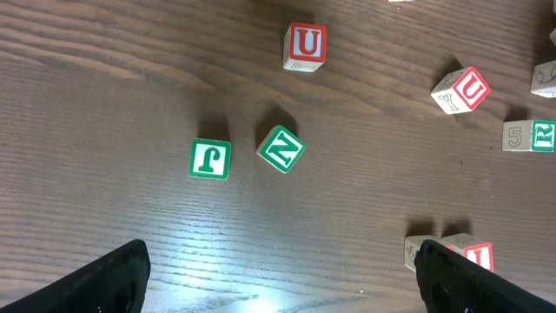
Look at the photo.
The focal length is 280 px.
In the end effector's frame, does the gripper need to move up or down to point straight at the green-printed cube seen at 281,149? down
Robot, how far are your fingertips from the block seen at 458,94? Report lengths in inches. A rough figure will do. 10
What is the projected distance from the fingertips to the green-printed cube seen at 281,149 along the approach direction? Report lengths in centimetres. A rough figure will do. 14
